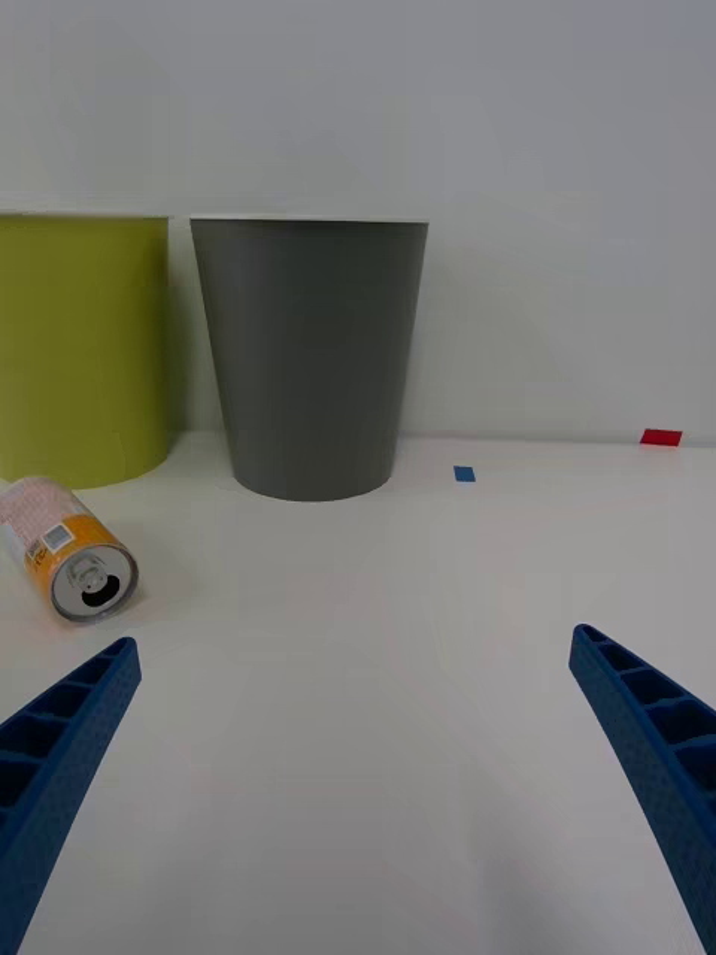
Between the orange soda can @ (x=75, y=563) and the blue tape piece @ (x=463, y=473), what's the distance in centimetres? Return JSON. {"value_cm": 36.4}
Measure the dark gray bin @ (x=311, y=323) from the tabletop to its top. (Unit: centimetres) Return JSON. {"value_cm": 22.0}
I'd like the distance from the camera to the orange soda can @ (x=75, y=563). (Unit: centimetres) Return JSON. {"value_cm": 33.4}
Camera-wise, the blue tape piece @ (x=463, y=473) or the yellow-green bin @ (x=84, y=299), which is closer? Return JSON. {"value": "yellow-green bin"}
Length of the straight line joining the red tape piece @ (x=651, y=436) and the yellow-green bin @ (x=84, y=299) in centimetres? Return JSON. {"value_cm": 60.1}
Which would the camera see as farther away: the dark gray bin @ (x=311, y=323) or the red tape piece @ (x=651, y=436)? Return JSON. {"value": "red tape piece"}
